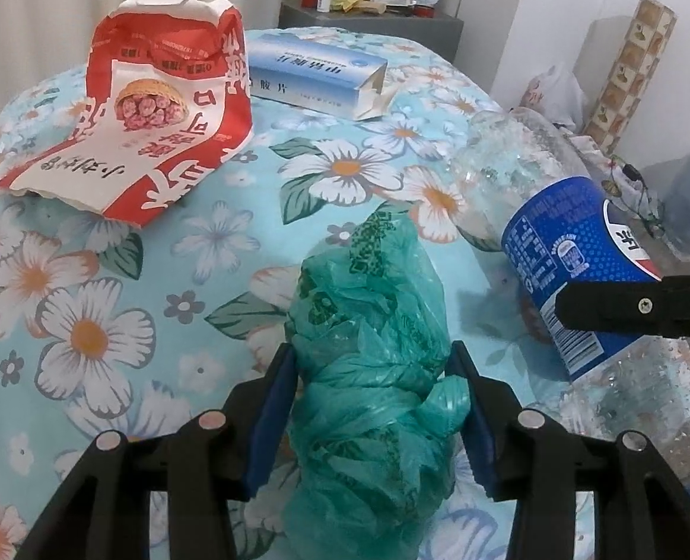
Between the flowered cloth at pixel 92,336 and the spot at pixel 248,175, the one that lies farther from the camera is the spot at pixel 248,175.
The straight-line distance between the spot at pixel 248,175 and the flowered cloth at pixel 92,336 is 12.3 cm.
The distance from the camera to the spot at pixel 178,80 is 21.7 cm.
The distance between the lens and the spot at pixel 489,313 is 16.1 cm.
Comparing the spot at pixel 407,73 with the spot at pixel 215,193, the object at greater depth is the spot at pixel 407,73.
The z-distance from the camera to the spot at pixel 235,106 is 22.6 cm.
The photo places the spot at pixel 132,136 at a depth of 21.5 cm.
